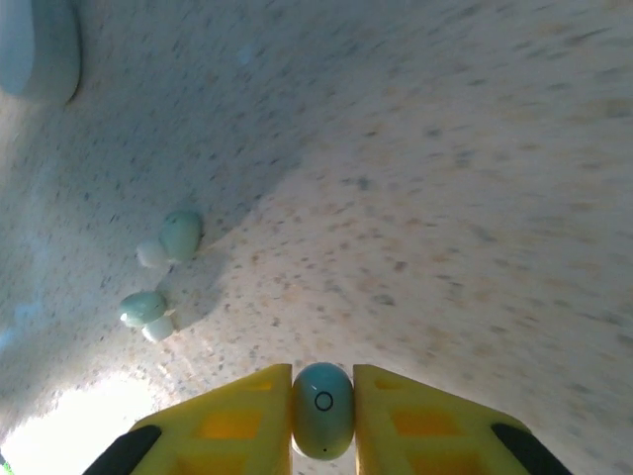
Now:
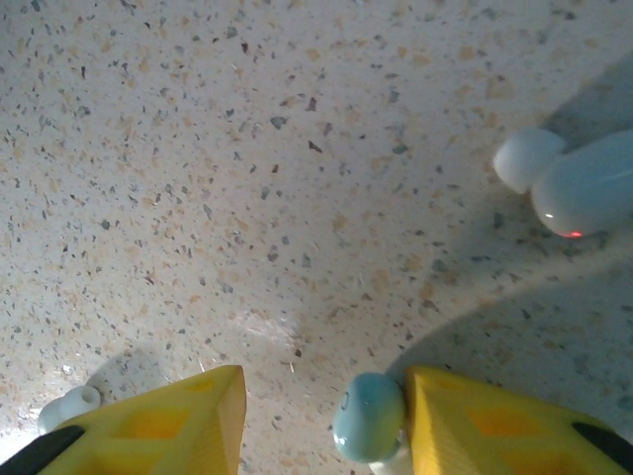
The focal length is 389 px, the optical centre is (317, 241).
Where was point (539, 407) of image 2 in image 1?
on the gripper
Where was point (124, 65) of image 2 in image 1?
[455, 284]
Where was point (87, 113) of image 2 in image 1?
[390, 304]
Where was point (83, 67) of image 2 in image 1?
[401, 262]
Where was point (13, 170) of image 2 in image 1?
[275, 309]
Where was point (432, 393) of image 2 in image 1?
on the gripper
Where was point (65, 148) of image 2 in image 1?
[349, 321]
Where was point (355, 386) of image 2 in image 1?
moved
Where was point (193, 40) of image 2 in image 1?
[557, 303]
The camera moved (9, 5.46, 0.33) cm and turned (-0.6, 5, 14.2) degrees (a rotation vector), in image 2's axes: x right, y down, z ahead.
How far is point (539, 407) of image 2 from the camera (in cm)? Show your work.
Match in image 1: it moves with the camera, so can't triangulate
Depth by eye ~ 6.8 cm
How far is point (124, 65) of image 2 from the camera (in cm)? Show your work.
Match in image 1: (455, 284)
Lens distortion: small
Corrected for the turn = (455, 284) rotated by (0.6, -5, -14.2) degrees = (424, 249)
Disparity in x = 424 - 124 = 300 px
Pixels from centre = 424 - 317 = 107 px
Depth = (focal length * move right - pixels from centre * move ahead) / disparity = (389 * 9 - 107 * 0.33) / 300 = (3501 - 35.31) / 300 = 3465.69 / 300 = 11.6 cm
